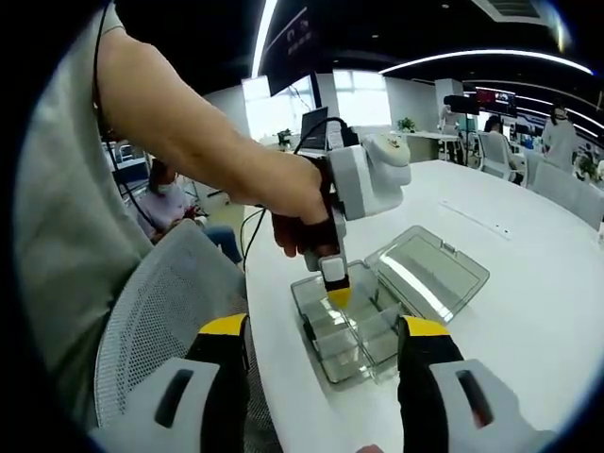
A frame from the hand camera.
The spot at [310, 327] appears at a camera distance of 220 mm.
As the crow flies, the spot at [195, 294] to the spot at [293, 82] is 988 mm.
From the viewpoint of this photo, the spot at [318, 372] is 199 mm away.
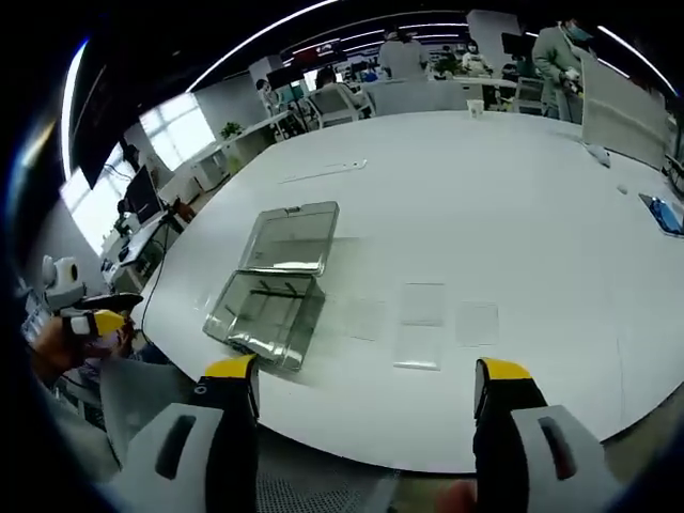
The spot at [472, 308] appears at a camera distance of 237 mm.
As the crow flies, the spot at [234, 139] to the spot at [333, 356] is 4164 mm.
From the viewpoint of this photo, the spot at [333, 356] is 247 mm away.
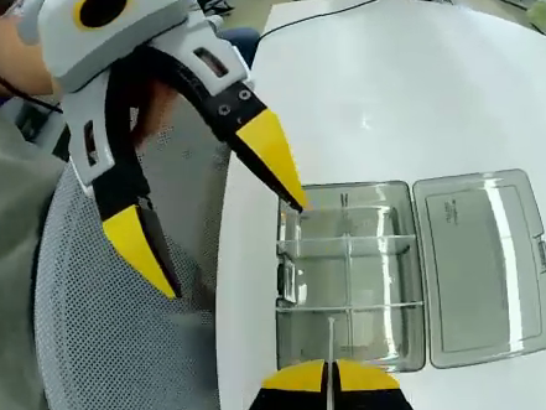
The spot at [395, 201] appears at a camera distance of 230 mm.
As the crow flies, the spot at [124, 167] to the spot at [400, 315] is 239 mm.
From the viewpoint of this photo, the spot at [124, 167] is 111 mm away.
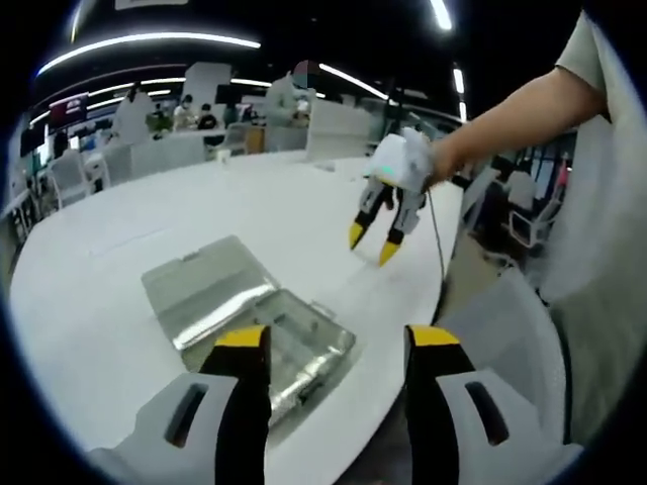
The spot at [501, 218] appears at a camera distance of 2147 mm.
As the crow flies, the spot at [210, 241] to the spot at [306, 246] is 208 mm.
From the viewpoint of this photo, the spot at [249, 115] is 3371 mm away.
